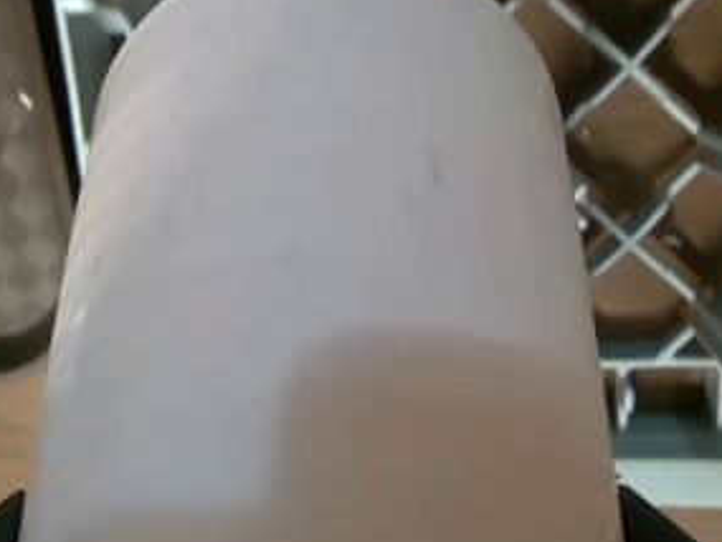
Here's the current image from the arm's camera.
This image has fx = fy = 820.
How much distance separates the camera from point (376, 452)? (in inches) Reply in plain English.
The depth at point (376, 452) is 2.7 inches.
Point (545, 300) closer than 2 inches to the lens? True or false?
false
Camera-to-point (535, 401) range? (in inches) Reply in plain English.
From the viewpoint of this photo, point (535, 401) is 3.0 inches away.
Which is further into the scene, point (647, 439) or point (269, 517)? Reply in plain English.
Seen from the camera, of point (647, 439) and point (269, 517) the further one is point (647, 439).
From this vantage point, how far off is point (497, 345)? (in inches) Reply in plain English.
Looking through the camera, point (497, 345) is about 3.0 inches away.
